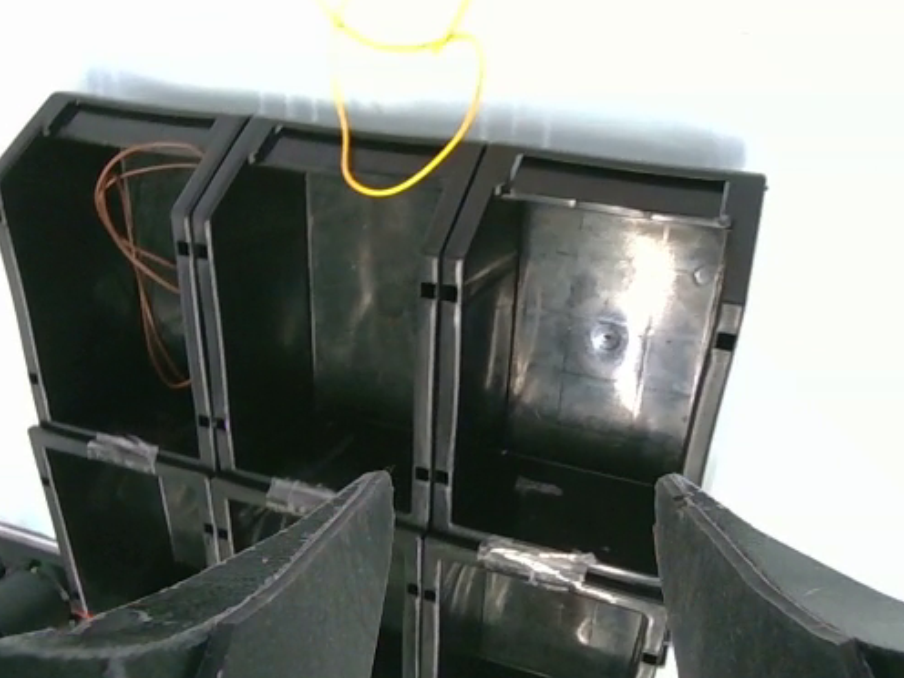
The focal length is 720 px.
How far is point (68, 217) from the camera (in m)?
0.38
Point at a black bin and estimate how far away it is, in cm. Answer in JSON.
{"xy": [108, 354], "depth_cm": 42.9}
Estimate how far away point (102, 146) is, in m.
0.36
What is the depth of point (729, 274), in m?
0.27
